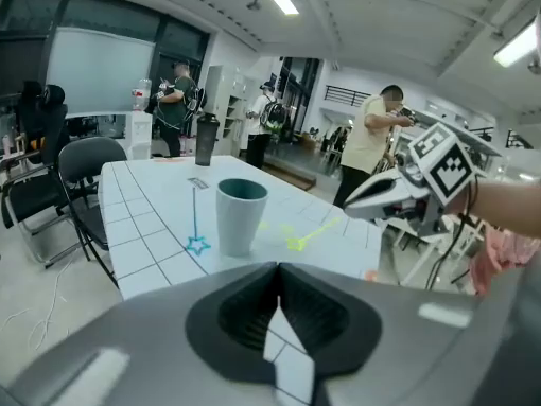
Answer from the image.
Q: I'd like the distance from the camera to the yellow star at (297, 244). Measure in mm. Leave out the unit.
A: 330
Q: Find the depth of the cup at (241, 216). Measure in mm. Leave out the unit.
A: 218
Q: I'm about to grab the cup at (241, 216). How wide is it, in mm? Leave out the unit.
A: 66
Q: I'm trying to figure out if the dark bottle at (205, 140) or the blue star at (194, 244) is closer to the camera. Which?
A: blue star
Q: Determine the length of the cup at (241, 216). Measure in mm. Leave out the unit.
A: 138
